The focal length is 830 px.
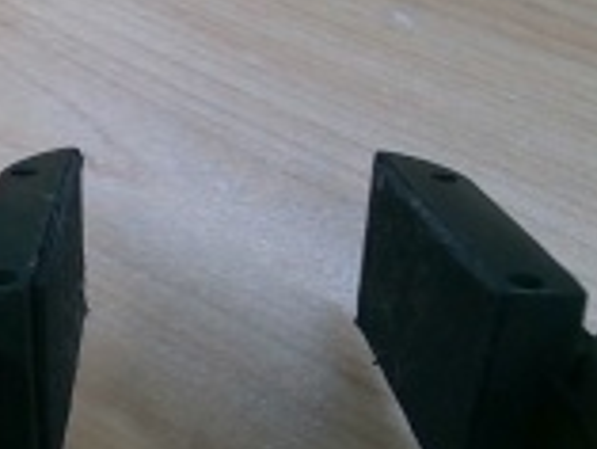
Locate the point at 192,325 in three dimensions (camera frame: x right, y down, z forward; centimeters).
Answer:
(-1.5, 1.4, 11.8)

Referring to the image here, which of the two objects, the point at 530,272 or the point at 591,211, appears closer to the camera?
the point at 530,272

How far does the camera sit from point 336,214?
0.420 ft

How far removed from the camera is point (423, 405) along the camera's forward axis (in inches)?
3.44

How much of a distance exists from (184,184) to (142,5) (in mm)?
38

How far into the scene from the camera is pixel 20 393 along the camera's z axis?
7.1cm

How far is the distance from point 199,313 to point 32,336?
0.158 feet

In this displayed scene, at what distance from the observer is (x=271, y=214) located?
12.7cm

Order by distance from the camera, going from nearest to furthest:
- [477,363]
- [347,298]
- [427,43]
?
[477,363] → [347,298] → [427,43]

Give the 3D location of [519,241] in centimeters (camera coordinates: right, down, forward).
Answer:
(2.0, 0.1, 8.2)

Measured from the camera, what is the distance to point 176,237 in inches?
4.89

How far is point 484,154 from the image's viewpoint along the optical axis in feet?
0.441

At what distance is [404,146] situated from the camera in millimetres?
134

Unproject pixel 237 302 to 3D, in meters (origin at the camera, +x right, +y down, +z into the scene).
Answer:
(-0.009, 0.011, 0.121)

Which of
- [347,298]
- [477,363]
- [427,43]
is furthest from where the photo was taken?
[427,43]

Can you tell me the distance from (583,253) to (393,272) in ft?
0.150

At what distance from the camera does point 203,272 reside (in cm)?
12.2

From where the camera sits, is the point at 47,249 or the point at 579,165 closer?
the point at 47,249

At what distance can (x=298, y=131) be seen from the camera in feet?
0.440

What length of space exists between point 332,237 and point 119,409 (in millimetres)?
40

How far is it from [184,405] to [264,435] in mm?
11

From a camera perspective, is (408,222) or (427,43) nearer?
(408,222)
